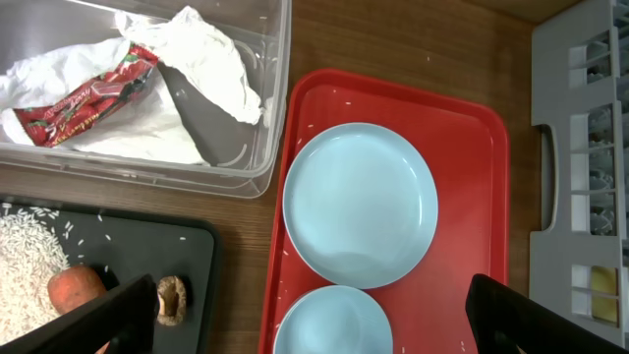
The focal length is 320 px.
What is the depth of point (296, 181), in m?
0.356
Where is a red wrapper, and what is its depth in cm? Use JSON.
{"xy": [57, 122], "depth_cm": 27.7}
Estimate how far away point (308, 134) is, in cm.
37.1
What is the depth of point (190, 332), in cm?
31.4
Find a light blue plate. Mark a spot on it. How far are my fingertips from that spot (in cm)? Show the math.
Where the fingertips would meet: pixel (312, 290), depth ≈ 9.5 cm
Light blue plate: pixel (361, 209), depth ≈ 37.3 cm
Forward = object depth - fingertip depth = 37.3 - 9.5 = 27.8 cm
Right of the fingertips ≈ 5.4 cm
Down from the fingertips ≈ 0.3 cm
Distance = √(forward² + right² + down²) = √(27.8² + 5.4² + 0.3²) = 28.3 cm
